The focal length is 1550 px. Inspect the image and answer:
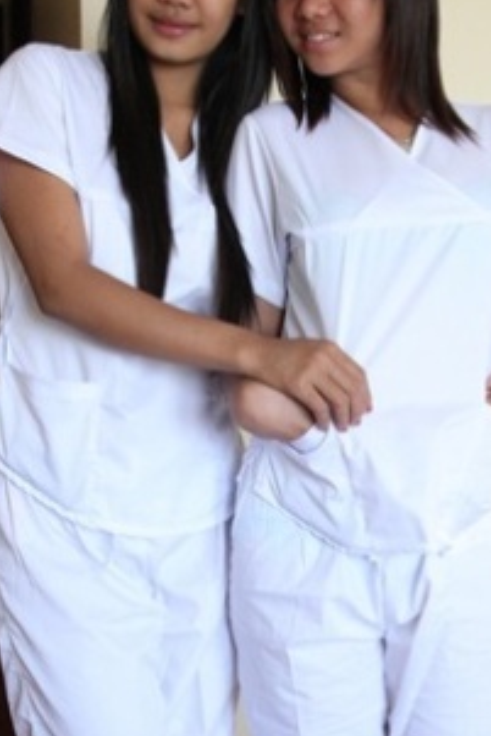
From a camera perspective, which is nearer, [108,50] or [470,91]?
[108,50]

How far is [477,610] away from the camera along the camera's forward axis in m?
1.57

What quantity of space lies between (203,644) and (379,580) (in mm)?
231

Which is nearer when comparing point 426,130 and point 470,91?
point 426,130

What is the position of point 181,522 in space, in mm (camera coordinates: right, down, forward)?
(-67, 164, 1642)

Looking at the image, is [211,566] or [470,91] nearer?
[211,566]

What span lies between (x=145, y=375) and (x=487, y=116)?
459 mm

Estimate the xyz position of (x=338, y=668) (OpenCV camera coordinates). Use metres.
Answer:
(0.10, 0.31, 1.59)

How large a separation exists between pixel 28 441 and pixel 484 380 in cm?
48

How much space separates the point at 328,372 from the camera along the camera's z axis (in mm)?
1516

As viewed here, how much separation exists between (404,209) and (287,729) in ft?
1.82

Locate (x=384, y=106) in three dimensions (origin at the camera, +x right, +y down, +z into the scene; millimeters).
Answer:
(148, -276, 1662)

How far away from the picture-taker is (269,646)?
1.60 m

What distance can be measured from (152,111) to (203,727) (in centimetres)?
67

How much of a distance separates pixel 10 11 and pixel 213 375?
12.3ft

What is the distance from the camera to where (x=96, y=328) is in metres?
1.57

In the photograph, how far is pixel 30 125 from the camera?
1.60 meters

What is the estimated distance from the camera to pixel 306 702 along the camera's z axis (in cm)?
159

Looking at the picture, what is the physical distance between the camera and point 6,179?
1614mm

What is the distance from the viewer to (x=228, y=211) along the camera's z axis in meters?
1.67

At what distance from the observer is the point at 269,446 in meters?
1.61
